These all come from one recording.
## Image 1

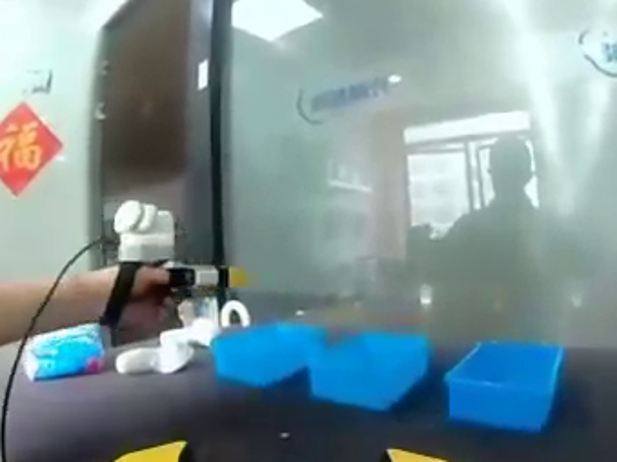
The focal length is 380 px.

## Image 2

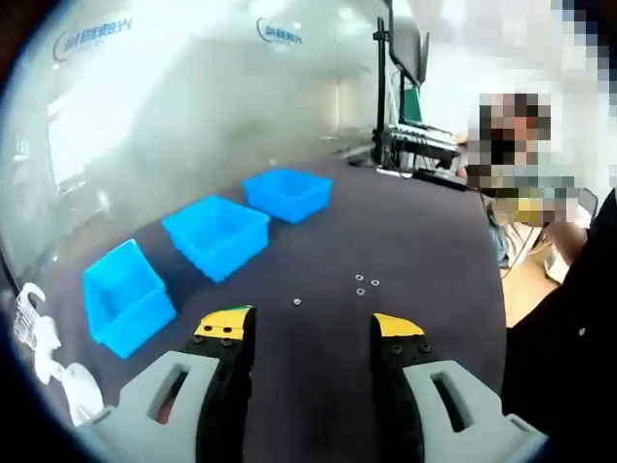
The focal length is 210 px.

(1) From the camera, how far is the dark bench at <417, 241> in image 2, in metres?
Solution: around 0.324 metres
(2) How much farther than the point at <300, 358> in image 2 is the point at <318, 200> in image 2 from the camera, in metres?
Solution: around 0.237 metres
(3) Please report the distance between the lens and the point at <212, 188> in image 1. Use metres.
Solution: around 1.067 metres
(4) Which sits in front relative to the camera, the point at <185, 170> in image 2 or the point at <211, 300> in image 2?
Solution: the point at <211, 300> in image 2
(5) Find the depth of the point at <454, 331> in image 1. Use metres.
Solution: around 0.681 metres
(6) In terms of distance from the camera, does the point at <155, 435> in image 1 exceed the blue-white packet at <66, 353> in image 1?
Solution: no
